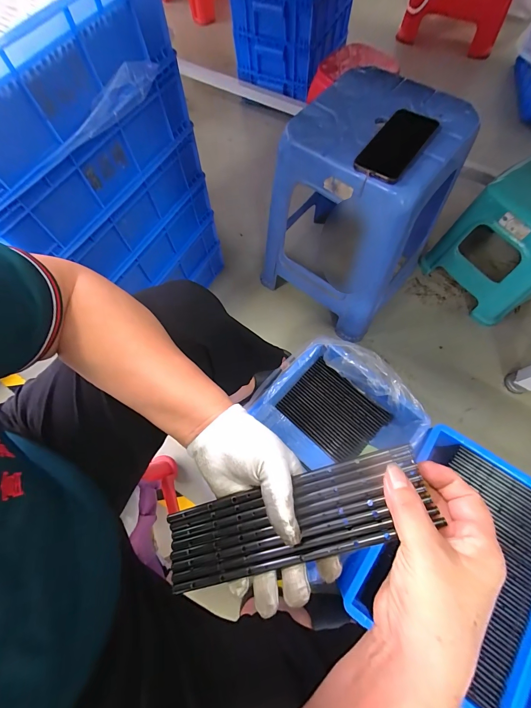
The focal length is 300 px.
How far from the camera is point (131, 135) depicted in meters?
0.47

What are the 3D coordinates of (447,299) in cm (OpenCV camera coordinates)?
(53.1, -15.9, 86.8)

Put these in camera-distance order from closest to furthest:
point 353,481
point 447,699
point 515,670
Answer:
point 447,699
point 353,481
point 515,670

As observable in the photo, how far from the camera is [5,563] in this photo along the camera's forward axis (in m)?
0.17

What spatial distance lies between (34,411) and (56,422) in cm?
2.7

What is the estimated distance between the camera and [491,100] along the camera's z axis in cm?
121.7

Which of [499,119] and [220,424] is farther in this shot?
[499,119]

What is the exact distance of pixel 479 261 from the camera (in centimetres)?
95.3

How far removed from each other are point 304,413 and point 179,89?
695 mm

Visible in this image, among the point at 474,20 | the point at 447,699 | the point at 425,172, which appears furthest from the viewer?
the point at 474,20

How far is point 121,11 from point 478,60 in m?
1.53

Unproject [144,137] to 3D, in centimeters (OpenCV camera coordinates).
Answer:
(-19.9, -35.5, 49.1)

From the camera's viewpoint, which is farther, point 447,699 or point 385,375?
point 385,375

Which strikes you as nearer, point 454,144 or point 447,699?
point 447,699

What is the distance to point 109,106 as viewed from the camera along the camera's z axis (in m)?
0.41

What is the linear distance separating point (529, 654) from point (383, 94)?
1.04 m

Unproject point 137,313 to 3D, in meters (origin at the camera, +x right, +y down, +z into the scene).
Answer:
(-0.129, -0.041, 0.301)

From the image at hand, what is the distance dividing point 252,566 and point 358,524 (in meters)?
0.09

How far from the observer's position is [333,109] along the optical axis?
52.9 centimetres

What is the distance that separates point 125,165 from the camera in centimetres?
49.2

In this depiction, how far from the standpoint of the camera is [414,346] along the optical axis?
2.748 ft

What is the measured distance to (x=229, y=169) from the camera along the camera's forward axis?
102.4 cm

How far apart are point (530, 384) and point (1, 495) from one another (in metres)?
0.96
